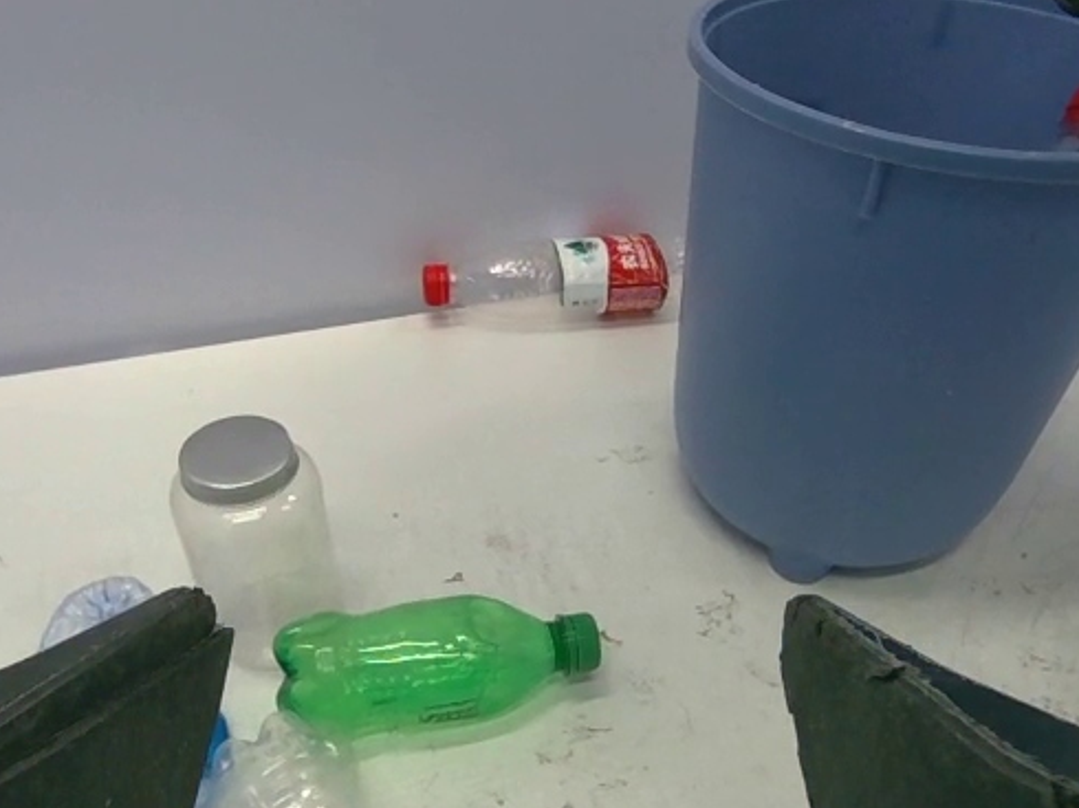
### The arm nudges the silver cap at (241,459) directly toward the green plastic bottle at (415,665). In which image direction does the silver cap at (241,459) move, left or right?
right

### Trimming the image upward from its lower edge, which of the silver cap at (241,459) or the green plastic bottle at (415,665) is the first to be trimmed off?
the green plastic bottle

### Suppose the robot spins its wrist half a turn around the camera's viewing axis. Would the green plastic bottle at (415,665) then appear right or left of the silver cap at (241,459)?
left

